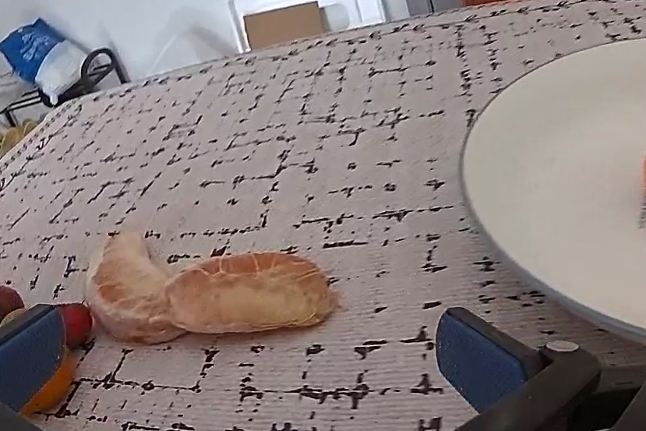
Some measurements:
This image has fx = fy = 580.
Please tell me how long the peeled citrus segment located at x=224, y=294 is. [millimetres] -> 67 millimetres.
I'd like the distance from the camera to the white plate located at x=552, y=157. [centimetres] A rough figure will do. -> 24 centimetres.
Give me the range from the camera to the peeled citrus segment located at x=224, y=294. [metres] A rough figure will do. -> 0.23 metres.
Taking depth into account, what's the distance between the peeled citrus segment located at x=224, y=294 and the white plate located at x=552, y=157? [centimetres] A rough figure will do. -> 16 centimetres.
